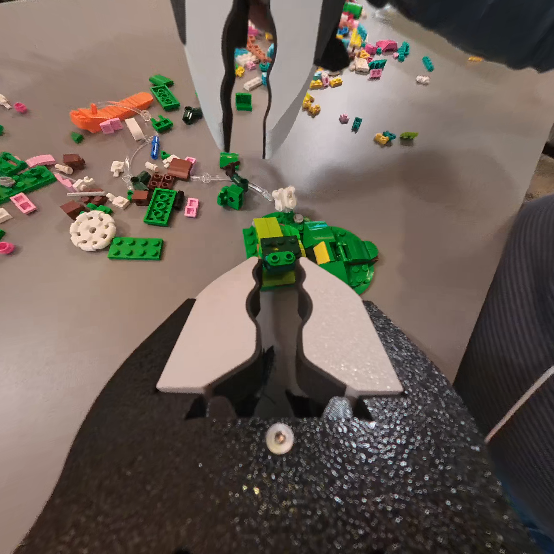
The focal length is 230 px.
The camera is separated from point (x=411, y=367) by 6.9 cm.
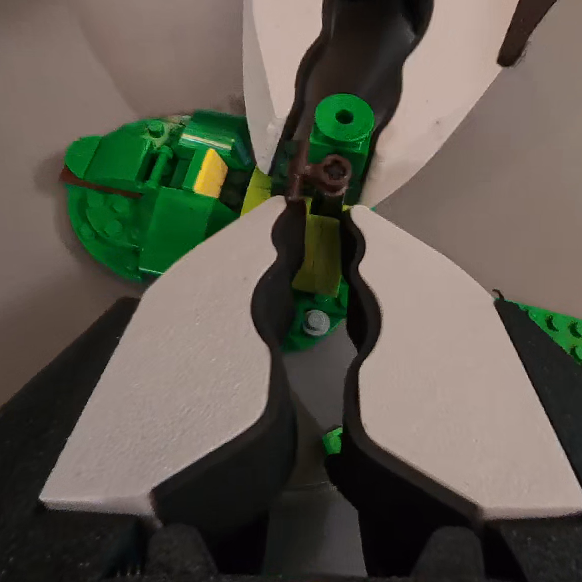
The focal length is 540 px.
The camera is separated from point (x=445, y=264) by 10.2 cm.
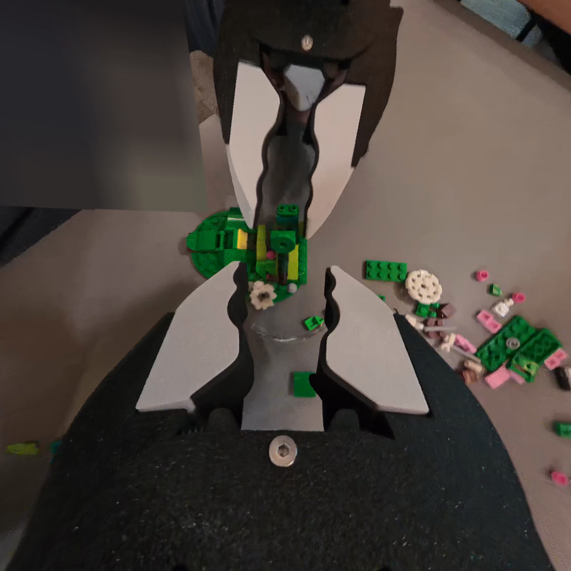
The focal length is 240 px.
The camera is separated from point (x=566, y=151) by 21.8 cm.
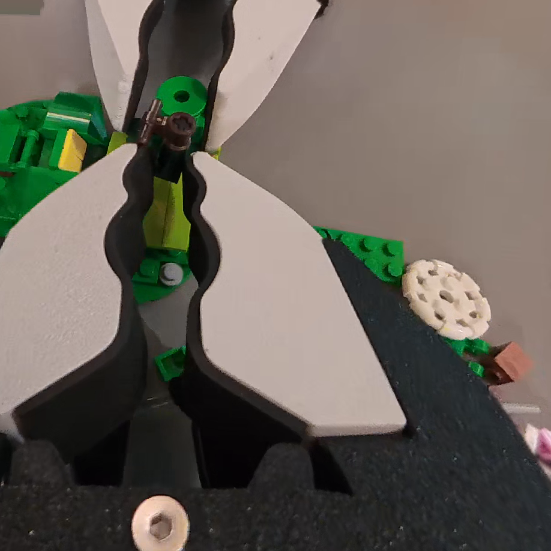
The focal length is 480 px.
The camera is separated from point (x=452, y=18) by 24.1 cm.
